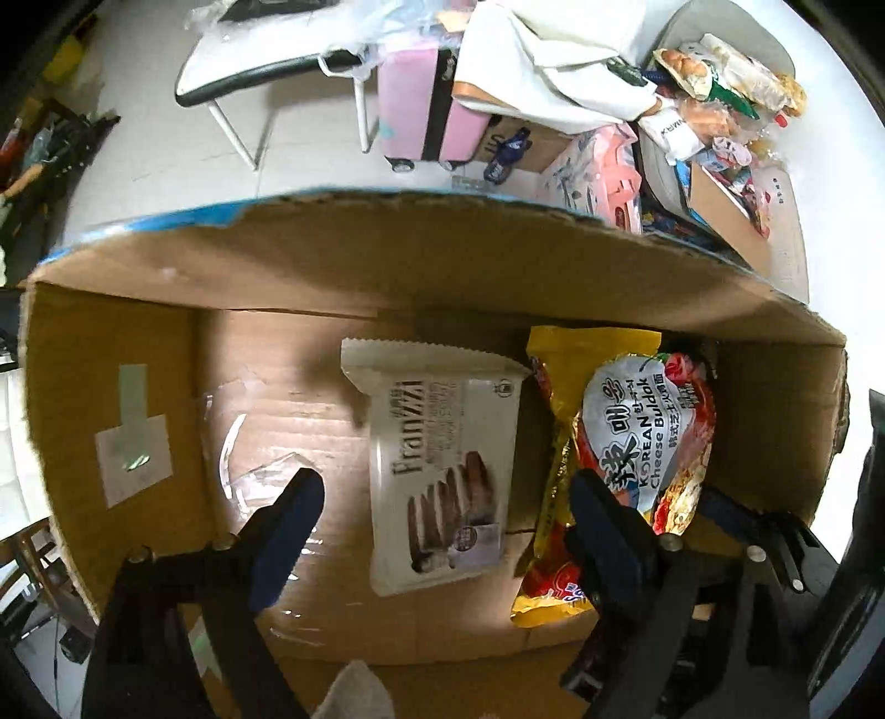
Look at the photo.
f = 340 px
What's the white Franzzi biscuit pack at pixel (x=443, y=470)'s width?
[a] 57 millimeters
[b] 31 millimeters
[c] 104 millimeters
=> a
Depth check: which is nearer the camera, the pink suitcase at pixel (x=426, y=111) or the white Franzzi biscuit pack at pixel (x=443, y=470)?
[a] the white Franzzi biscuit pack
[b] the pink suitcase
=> a
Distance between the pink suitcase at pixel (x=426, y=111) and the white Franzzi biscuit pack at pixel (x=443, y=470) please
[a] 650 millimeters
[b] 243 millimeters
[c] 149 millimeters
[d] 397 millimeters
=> a
